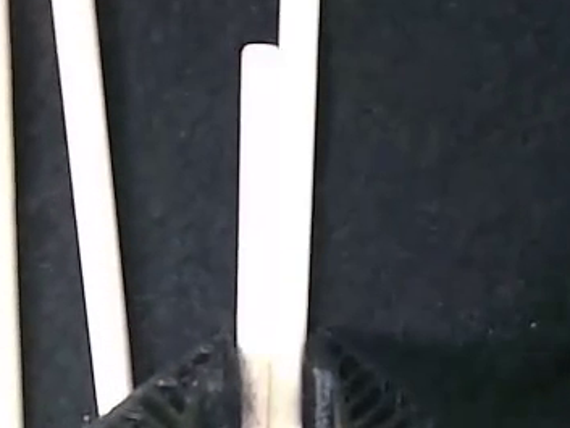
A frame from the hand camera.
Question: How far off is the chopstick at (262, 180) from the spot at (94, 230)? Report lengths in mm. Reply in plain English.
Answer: The distance separating the spot at (94, 230) and the chopstick at (262, 180) is roughly 27 mm.

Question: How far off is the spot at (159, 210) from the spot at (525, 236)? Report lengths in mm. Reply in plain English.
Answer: The distance separating the spot at (525, 236) and the spot at (159, 210) is roughly 59 mm.

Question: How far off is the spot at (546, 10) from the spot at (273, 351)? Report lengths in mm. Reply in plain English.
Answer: The distance separating the spot at (273, 351) and the spot at (546, 10) is roughly 68 mm.

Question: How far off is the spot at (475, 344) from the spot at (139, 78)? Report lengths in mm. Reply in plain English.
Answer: The distance separating the spot at (139, 78) and the spot at (475, 344) is roughly 68 mm.

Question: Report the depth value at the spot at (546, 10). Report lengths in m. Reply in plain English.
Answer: The distance between the lens and the spot at (546, 10) is 0.114 m.

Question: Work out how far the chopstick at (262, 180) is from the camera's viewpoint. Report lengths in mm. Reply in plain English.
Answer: From the viewpoint of this photo, the chopstick at (262, 180) is 115 mm away.

